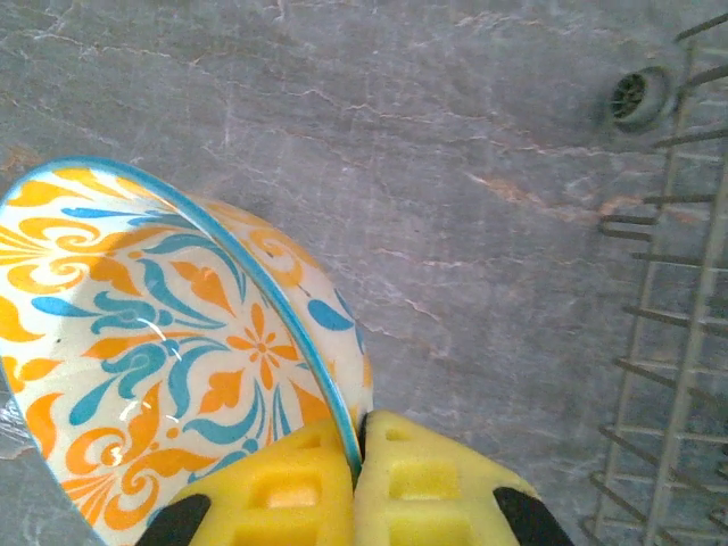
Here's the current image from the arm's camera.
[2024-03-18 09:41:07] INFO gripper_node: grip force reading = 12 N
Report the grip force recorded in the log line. 12 N
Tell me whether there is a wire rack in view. Yes, there is a wire rack on the right side.
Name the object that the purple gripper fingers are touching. The fingers are yellow; they're touching a bowl.
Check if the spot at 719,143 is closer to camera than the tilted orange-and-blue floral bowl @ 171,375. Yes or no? no
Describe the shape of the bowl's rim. Round, seen as an oval
